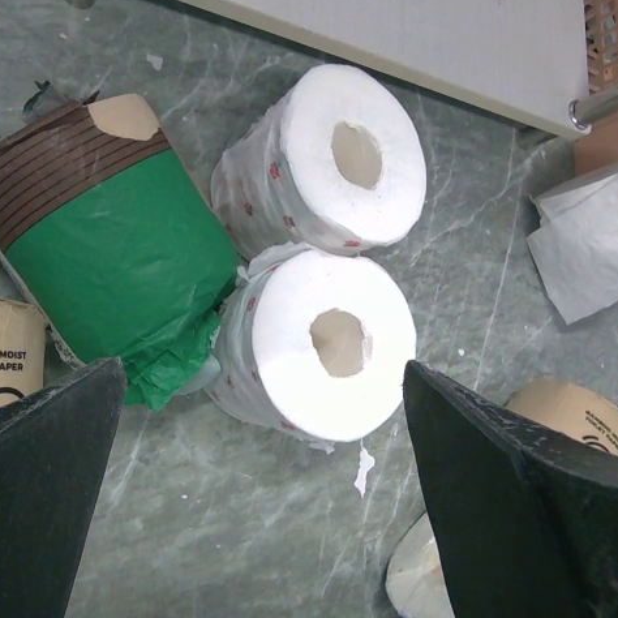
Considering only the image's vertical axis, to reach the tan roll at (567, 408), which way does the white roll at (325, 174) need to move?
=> down
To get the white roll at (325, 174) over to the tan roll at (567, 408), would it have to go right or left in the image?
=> right
